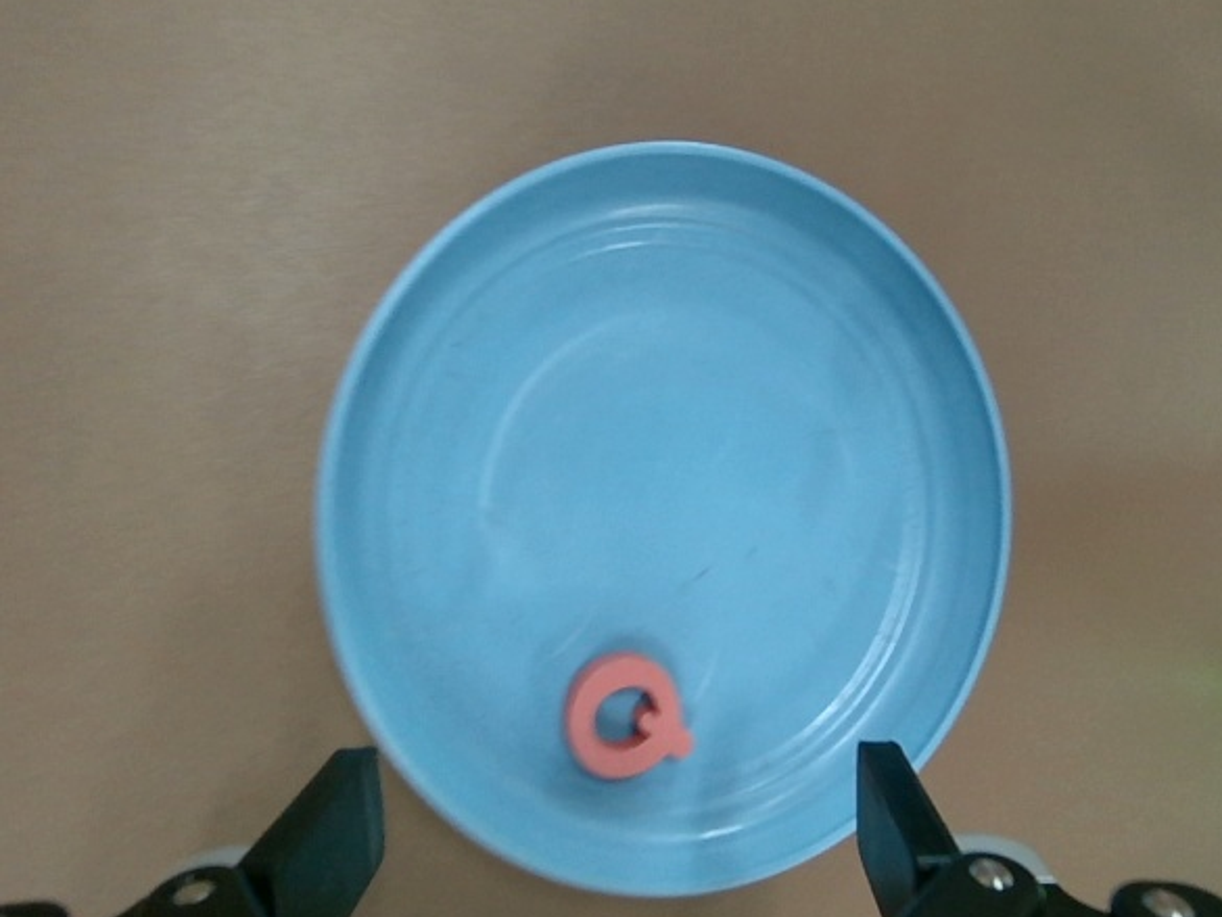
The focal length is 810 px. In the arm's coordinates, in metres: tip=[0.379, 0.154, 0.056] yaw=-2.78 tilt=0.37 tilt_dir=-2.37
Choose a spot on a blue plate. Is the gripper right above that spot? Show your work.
Blue plate: at (665, 410)
Going straight down, the gripper lands at: (562, 695)
Gap right in the image ≈ 0.033 m
Gap up in the image ≈ 0.078 m
Image right, in the arm's axes = (cos(yaw), sin(yaw)) = (cos(-2.78), sin(-2.78)) = (-0.935, -0.354)
Image up, in the arm's axes = (-sin(yaw), cos(yaw)) = (0.354, -0.935)
Move = gap right * image right + gap up * image up = 0.033 * (-0.935, -0.354) + 0.078 * (0.354, -0.935) = (-0.003, -0.085) m
Goal = tip + move = (0.379, 0.154) + (-0.003, -0.085) = (0.376, 0.069) m
Length of the move = sqrt((-0.003)^2 + (-0.085)^2) = 0.085 m
Lined up (within 0.02 m)? 0.085 >= 0.02, so no
